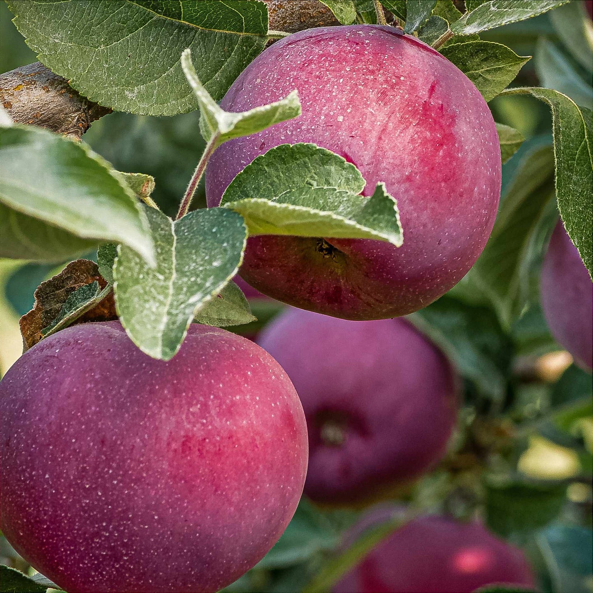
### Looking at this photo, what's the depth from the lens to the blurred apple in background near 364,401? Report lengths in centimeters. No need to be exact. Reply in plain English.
From where the picture was taken, the blurred apple in background near 364,401 is about 48 centimeters away.

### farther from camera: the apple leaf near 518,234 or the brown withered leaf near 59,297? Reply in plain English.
Between the brown withered leaf near 59,297 and the apple leaf near 518,234, the one that lies farther from the camera is the apple leaf.

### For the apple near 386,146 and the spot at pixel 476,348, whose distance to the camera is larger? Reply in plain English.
Of the apple near 386,146 and the spot at pixel 476,348, the camera is farther from the spot at pixel 476,348.

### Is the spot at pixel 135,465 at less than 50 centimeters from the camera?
yes

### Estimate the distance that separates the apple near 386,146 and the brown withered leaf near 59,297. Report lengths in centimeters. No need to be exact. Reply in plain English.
The actual distance between the apple near 386,146 and the brown withered leaf near 59,297 is close to 9 centimeters.

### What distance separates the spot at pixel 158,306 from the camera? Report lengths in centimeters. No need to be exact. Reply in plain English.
From where the picture was taken, the spot at pixel 158,306 is about 21 centimeters away.

